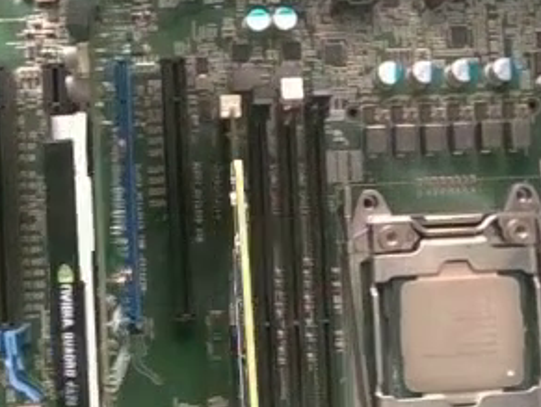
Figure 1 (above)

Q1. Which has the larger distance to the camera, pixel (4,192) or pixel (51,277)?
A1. The farther one is pixel (4,192).

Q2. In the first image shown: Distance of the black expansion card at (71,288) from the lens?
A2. About 0.187 meters.

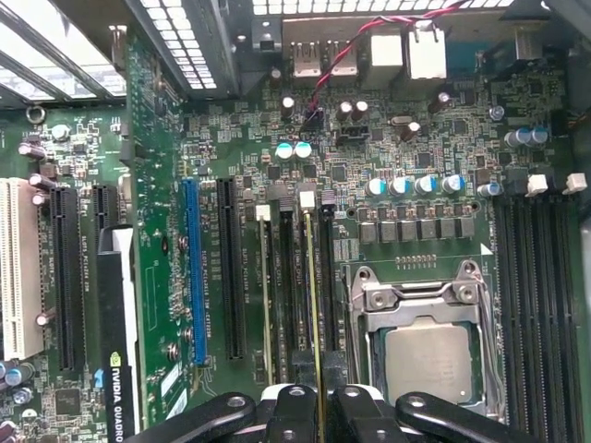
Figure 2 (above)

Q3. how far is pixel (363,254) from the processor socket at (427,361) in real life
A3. That's roughly 0.062 meters.

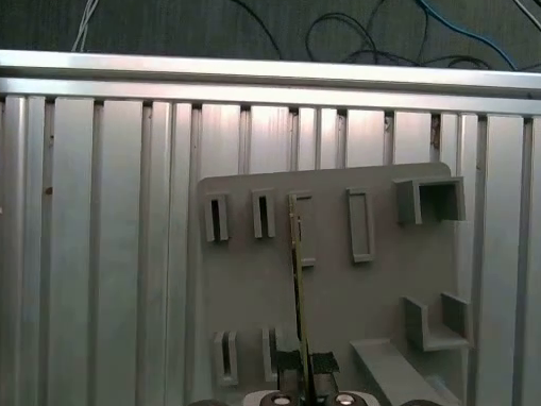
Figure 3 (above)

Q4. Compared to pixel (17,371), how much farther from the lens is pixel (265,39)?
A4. by 0.843 meters

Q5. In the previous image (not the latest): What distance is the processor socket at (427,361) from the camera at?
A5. Around 0.183 meters.

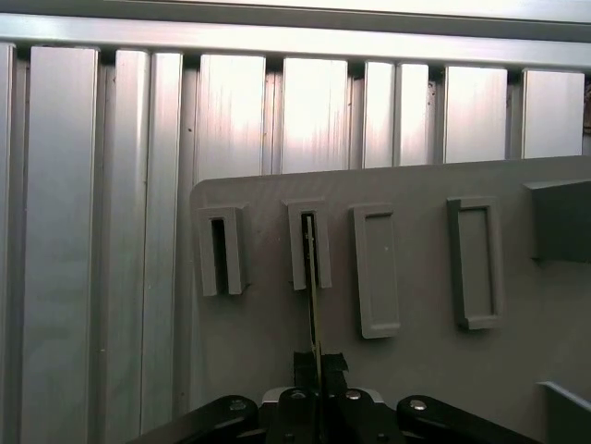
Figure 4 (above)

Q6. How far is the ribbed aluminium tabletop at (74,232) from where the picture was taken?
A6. Roughly 0.172 meters.

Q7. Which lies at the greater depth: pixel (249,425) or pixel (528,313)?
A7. Farther: pixel (528,313)

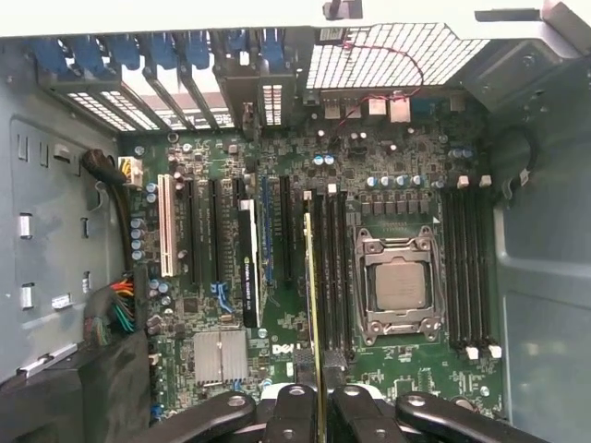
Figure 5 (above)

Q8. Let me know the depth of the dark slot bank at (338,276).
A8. It's about 0.322 meters away.

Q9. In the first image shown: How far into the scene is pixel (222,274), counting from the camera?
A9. 0.260 meters.

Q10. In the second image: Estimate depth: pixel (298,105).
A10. I'd estimate 0.190 meters.

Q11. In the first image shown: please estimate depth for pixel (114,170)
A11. Around 0.255 meters.

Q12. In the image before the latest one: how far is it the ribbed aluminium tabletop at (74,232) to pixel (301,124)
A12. Approximately 0.120 meters.

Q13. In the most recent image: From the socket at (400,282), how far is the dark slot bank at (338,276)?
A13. That's roughly 0.054 meters.

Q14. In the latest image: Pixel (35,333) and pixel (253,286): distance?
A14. Roughly 0.127 meters.

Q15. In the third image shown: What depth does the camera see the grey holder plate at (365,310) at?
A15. Depth: 0.339 meters.

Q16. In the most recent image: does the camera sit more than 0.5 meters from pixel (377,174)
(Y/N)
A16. N

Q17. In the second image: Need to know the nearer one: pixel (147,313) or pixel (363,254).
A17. The closer one is pixel (147,313).

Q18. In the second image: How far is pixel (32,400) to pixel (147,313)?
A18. The distance is about 0.119 meters.

